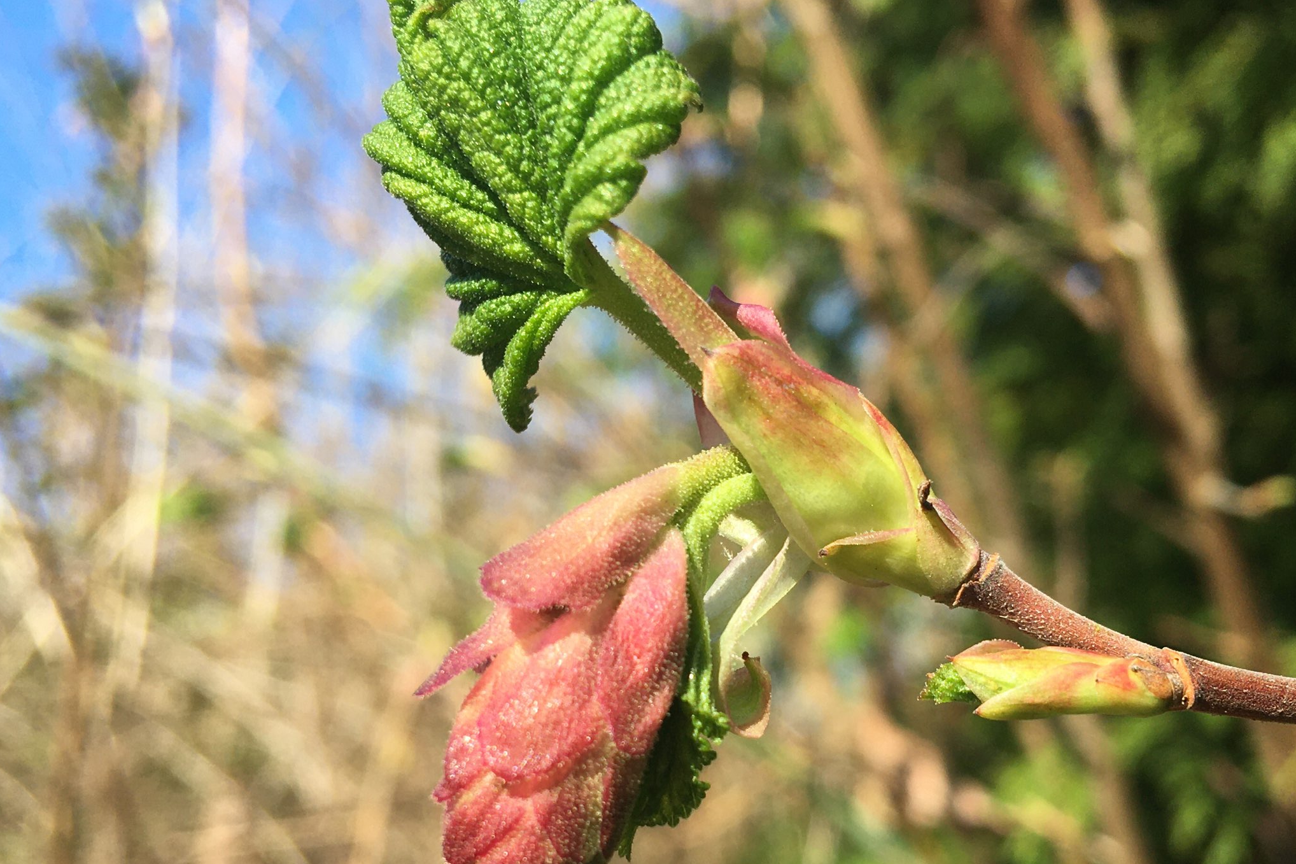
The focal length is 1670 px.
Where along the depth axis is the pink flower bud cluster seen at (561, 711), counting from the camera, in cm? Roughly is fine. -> I'd say 8 centimetres.
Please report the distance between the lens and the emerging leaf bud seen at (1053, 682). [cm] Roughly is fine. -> Depth: 8 centimetres.
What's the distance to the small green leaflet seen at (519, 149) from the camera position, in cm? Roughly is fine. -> Approximately 8 centimetres.
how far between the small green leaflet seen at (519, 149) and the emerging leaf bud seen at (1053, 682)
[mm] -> Roughly 37 millimetres in a straight line.
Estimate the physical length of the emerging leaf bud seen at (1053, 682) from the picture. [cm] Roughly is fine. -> Approximately 1 centimetre.
